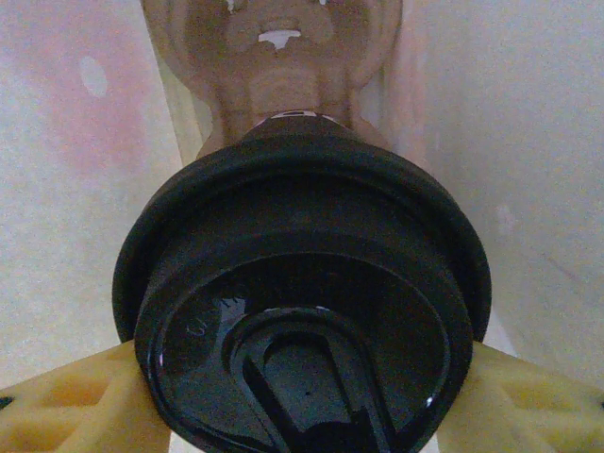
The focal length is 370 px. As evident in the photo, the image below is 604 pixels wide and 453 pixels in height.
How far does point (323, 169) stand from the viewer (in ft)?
0.253

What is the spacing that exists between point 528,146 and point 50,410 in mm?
251

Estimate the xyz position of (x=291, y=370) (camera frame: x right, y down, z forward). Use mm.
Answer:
(-2, 30, 76)

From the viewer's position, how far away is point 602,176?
22.4 centimetres

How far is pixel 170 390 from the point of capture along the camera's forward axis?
3.08 inches

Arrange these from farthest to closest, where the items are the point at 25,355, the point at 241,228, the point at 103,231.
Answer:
1. the point at 25,355
2. the point at 103,231
3. the point at 241,228

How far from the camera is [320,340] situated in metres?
0.073

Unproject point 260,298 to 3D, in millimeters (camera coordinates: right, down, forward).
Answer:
(-8, 14, 72)

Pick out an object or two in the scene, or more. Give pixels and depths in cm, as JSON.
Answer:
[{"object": "takeout coffee", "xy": [303, 311], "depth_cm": 7.2}, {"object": "brown pulp carrier", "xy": [275, 58], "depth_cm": 17.8}]

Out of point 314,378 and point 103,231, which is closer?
point 314,378

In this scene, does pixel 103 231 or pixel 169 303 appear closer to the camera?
pixel 169 303

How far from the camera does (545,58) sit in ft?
0.663

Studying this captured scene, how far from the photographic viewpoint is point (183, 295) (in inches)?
2.73

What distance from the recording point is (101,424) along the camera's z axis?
0.064 metres

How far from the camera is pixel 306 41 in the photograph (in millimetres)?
176

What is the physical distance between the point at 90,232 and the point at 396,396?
0.748ft

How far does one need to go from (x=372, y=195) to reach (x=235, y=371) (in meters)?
0.046

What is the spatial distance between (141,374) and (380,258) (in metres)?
0.056
